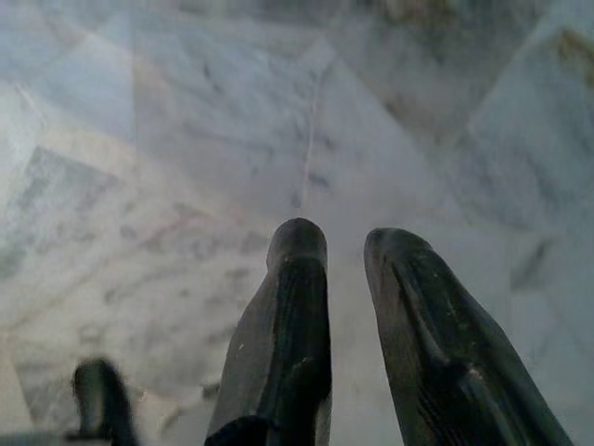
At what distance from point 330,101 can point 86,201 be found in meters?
0.475

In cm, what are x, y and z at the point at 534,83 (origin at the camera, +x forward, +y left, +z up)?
(82.0, -51.7, 29.9)

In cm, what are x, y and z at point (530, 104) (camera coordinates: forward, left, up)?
(80.2, -49.9, 24.7)

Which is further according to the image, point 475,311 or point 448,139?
point 448,139

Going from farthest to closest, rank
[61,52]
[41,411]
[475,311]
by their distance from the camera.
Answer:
[61,52] > [41,411] > [475,311]

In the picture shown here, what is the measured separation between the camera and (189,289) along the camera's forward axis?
643 millimetres

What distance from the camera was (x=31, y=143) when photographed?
0.679 m

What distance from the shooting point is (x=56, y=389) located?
62.1 cm

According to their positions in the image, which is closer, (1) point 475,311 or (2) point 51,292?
(1) point 475,311

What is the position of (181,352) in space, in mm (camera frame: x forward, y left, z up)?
(631, 196, -224)

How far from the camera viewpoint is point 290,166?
26.63 inches

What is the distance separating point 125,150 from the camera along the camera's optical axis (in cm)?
67.5

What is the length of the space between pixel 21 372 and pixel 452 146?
855 millimetres

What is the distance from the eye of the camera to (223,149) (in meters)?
0.678

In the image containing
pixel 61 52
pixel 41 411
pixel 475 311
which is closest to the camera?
pixel 475 311

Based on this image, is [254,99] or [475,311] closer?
[475,311]

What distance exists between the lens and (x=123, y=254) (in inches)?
25.56

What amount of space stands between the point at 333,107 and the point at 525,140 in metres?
0.415

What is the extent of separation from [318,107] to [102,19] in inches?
17.93

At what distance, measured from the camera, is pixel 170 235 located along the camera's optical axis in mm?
654

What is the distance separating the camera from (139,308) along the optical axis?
2.094ft

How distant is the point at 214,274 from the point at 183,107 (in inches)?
12.25

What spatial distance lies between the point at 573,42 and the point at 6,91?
119.0cm
